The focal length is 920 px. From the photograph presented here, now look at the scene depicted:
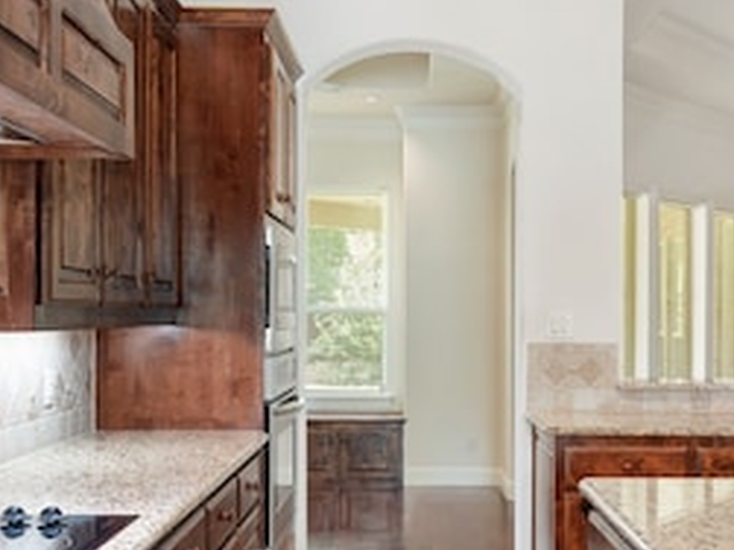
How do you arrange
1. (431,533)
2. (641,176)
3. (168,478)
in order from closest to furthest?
(168,478) < (431,533) < (641,176)

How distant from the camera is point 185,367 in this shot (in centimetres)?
343

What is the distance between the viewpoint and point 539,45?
417cm

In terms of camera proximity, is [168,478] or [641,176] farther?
[641,176]

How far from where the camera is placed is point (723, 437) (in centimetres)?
358

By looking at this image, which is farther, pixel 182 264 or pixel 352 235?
pixel 352 235

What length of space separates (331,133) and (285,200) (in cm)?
383

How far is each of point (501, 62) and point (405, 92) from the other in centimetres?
254

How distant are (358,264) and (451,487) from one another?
1936mm

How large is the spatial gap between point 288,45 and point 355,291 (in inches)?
153

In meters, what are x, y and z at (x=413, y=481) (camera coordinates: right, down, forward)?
(0.37, 1.61, 7.10)

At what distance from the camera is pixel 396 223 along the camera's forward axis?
749cm

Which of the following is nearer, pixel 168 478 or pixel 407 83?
pixel 168 478

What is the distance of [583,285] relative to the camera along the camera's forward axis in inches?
163

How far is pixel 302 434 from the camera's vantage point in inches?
163

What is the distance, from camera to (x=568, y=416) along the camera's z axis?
393cm

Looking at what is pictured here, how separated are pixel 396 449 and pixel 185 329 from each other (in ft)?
10.9

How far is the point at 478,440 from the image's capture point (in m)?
7.17

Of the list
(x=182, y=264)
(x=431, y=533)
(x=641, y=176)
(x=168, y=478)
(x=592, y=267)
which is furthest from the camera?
(x=641, y=176)

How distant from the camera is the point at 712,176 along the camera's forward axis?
7537mm

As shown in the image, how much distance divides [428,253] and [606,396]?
3.30 meters

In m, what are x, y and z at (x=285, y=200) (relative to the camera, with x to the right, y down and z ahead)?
(-0.33, -0.30, 3.80)

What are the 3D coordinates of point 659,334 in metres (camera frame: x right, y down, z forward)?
(2.25, 0.47, 6.98)
